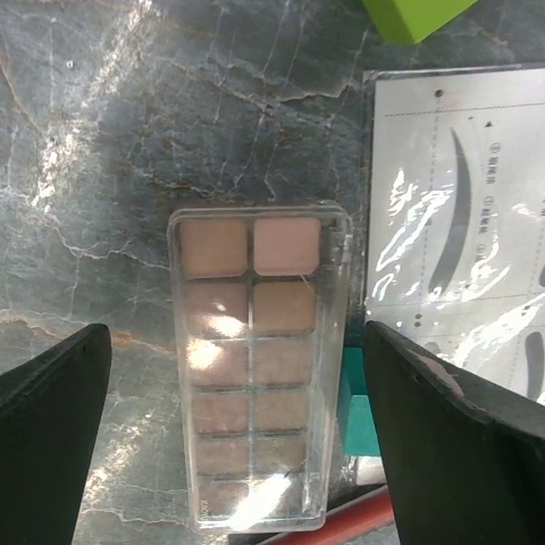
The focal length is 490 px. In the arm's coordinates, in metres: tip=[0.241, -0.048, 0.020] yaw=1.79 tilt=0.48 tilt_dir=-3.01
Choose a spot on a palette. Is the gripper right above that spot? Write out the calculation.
Palette: pixel (258, 256)
Where the gripper would land: (232, 320)
Gap right in the image ≈ 0.007 m
Gap up in the image ≈ 0.023 m
Image right, in the arm's axes = (cos(yaw), sin(yaw)) = (cos(1.79), sin(1.79)) = (-0.217, 0.976)
Image up, in the arm's axes = (-sin(yaw), cos(yaw)) = (-0.976, -0.217)
Move = gap right * image right + gap up * image up = 0.007 * (-0.217, 0.976) + 0.023 * (-0.976, -0.217) = (-0.024, 0.002) m
Target = tip + move = (0.241, -0.048) + (-0.024, 0.002) = (0.217, -0.046) m
Length of the move = sqrt((-0.024)^2 + 0.002^2) = 0.024 m
Lined up (within 0.02 m)? 0.024 >= 0.02, so no
